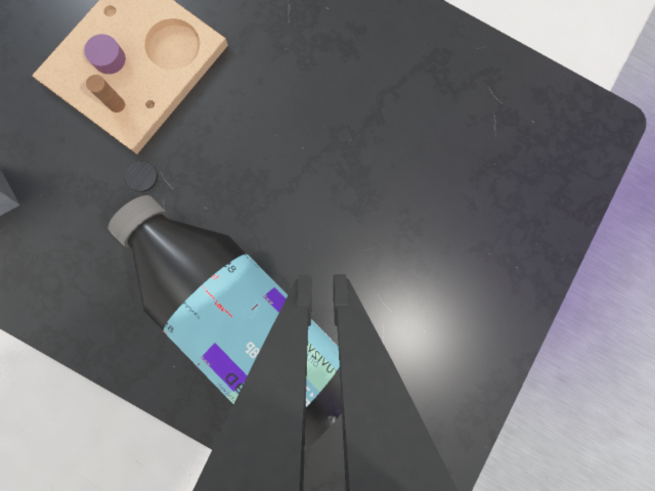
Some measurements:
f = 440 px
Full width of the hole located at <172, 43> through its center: 3.6 cm
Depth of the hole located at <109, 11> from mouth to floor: 0.4 cm
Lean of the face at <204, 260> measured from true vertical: 62 degrees
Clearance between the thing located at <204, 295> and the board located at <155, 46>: 4.4 cm
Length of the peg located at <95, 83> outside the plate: 2.9 cm
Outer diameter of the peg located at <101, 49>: 2.1 cm
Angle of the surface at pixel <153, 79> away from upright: 90 degrees
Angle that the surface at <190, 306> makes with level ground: 11 degrees
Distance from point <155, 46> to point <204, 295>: 18.5 cm
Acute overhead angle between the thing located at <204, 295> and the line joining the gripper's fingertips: 46 degrees
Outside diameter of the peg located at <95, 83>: 1.1 cm
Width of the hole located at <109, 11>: 0.8 cm
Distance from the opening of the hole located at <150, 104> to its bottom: 0.6 cm
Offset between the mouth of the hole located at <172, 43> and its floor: 0.7 cm
